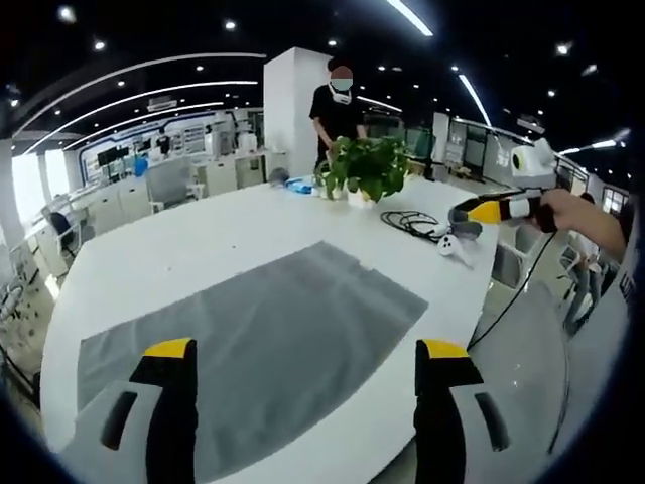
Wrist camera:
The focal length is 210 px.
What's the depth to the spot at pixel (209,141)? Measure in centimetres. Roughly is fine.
About 308 centimetres.
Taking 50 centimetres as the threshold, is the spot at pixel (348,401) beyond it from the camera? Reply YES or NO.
NO.
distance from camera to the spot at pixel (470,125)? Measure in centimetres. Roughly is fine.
About 436 centimetres.
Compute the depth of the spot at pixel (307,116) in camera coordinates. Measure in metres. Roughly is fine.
About 2.98 metres.
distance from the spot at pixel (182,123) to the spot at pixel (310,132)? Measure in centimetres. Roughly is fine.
About 441 centimetres.
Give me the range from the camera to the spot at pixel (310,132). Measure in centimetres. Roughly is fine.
About 311 centimetres.
